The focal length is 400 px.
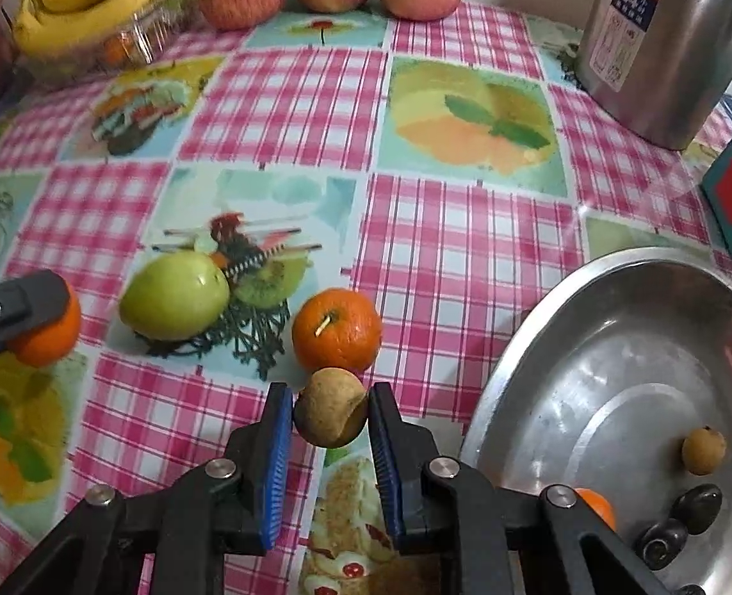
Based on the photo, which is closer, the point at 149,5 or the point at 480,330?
the point at 480,330

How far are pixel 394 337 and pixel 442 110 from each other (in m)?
0.152

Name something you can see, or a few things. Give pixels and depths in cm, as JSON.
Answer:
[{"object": "green fruit", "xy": [174, 295], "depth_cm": 15.0}, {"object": "metal bowl", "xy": [615, 385], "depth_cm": 16.5}, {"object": "small brown fruit", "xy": [330, 407], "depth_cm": 11.6}]

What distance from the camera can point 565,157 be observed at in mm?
217

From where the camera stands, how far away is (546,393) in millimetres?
161

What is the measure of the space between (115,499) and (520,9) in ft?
1.509

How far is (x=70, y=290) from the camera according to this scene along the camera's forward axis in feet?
0.385

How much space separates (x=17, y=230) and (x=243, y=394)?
22.8cm

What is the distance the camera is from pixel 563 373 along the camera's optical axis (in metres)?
0.165

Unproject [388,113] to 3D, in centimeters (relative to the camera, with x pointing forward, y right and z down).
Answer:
(22.8, 1.6, -11.5)

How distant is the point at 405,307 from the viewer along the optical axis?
0.181 metres

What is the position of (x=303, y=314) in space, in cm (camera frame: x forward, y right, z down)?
(15.4, -2.5, 0.7)

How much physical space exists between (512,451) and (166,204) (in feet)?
0.736

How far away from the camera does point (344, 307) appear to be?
15.2cm

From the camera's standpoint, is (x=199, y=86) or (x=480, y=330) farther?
(x=199, y=86)

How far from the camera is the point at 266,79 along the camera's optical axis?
245 mm

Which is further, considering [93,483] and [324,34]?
[324,34]

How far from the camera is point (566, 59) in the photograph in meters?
0.270
